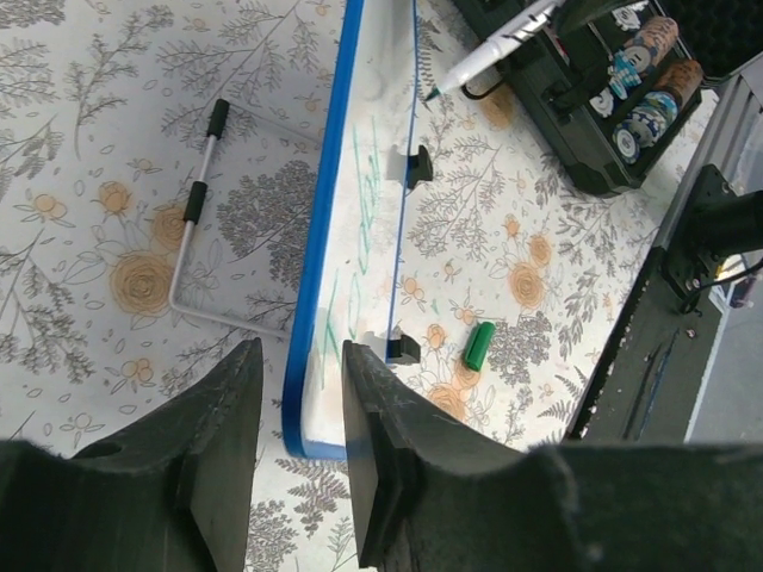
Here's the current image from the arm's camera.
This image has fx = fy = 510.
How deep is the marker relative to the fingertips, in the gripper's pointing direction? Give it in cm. 13.6 centimetres.
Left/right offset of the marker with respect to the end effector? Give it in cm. 8.7 centimetres to the right.
